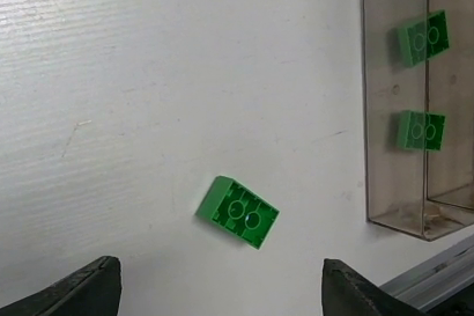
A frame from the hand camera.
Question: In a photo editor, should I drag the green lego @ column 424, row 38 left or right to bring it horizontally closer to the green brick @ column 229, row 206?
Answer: left

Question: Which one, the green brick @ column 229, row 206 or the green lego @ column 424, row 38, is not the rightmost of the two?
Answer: the green brick

